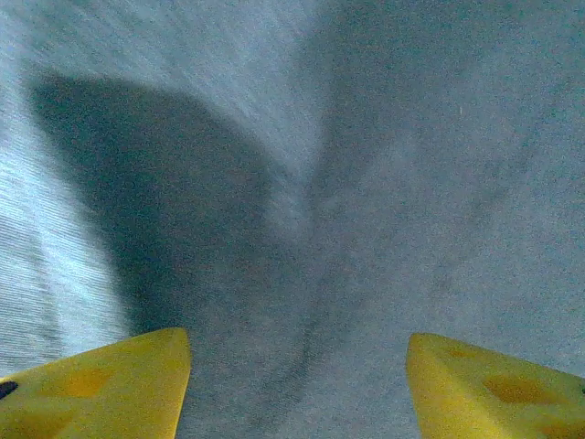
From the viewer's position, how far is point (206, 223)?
11.2cm

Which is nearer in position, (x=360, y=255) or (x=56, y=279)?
(x=56, y=279)

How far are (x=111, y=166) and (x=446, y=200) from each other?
115 mm

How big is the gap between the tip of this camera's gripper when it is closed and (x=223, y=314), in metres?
0.04

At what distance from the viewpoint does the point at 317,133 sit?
11.6 centimetres

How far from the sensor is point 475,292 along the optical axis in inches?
5.81

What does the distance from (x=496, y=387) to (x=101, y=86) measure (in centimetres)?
11.9

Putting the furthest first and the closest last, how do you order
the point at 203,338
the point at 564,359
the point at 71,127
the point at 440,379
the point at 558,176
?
the point at 564,359
the point at 558,176
the point at 203,338
the point at 71,127
the point at 440,379

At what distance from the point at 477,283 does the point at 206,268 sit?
0.11 m

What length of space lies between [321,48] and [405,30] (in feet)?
0.10

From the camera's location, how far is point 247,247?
0.383 feet

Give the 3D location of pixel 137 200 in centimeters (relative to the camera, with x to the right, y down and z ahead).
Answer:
(-4.6, -0.5, 10.5)

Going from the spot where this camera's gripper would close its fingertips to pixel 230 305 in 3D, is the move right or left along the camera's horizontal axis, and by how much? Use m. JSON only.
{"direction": "left", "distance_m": 0.022}

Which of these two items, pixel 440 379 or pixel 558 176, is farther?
pixel 558 176

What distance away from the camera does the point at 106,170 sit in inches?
3.97

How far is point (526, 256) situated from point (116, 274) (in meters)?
0.16

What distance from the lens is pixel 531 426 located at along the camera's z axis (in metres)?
0.06

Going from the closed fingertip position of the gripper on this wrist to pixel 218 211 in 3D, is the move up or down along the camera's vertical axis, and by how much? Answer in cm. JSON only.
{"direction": "up", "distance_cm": 3.7}

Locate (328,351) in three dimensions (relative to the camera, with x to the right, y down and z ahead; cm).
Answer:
(1.4, 5.0, 13.3)

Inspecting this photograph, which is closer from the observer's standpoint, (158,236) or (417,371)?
(417,371)

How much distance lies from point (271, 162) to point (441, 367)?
0.07 meters

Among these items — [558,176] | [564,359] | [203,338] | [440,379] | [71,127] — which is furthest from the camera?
[564,359]

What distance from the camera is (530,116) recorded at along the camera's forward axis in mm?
138

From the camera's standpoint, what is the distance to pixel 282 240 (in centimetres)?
12.0

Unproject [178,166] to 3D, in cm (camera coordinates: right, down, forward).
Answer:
(-3.4, -1.6, 10.6)

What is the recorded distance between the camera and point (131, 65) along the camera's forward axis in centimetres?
9.7

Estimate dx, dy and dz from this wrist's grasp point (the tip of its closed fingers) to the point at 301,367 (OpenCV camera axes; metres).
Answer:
(0.002, 0.021, 0.038)
